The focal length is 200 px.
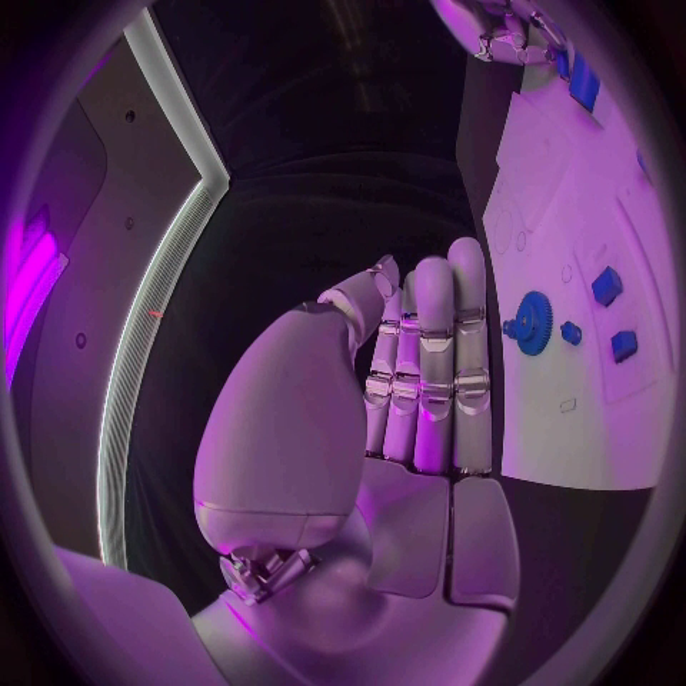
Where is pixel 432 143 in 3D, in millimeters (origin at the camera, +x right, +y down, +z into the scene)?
(416, -767, 685)

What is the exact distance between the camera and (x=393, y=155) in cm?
80.5

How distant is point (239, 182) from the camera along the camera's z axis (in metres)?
1.238

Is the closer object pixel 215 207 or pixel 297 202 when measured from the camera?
pixel 297 202

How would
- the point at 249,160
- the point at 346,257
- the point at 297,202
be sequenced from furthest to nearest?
the point at 249,160 → the point at 297,202 → the point at 346,257

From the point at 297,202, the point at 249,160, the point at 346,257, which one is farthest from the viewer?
the point at 249,160

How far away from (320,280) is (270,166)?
1095mm

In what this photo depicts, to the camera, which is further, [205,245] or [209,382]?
[205,245]

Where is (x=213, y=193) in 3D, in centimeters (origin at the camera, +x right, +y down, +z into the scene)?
(-107.4, -97.5, 118.0)

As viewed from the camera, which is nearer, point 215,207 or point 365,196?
point 365,196

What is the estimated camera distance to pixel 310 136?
914 millimetres

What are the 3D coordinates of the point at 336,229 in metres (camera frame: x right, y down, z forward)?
(-0.037, -0.369, 0.733)

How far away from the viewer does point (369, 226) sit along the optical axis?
69.4 centimetres

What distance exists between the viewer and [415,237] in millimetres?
624

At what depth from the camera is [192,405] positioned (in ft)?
2.171

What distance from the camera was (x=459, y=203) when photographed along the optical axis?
2.050 ft

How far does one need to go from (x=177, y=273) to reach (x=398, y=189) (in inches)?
55.59

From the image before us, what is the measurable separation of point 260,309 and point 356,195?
573 mm

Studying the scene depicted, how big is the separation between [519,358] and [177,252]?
1687mm

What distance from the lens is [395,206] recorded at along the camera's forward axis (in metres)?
0.694

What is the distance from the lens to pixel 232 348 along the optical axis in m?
0.690

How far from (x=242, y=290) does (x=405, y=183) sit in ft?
2.674

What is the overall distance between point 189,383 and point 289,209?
82.7 centimetres
